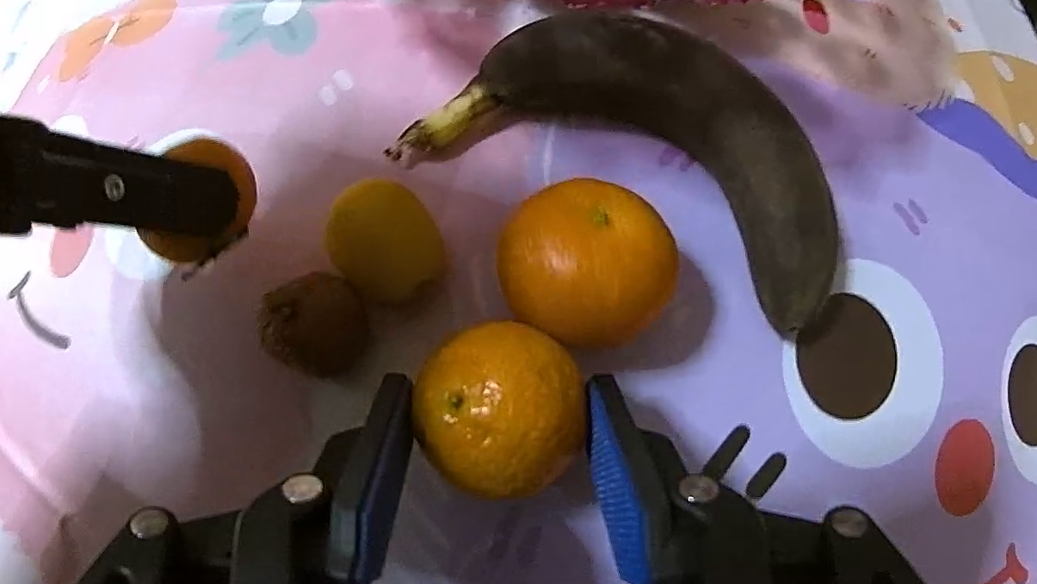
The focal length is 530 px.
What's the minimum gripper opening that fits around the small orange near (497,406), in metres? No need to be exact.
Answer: About 0.04 metres.
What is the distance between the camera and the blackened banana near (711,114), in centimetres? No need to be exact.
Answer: 14 centimetres or so.
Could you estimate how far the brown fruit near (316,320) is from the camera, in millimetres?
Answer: Roughly 133 millimetres.
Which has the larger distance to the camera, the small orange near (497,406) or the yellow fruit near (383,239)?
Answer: The yellow fruit is further away.
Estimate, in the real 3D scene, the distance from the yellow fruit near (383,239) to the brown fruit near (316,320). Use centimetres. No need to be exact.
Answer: About 3 centimetres, straight-line.
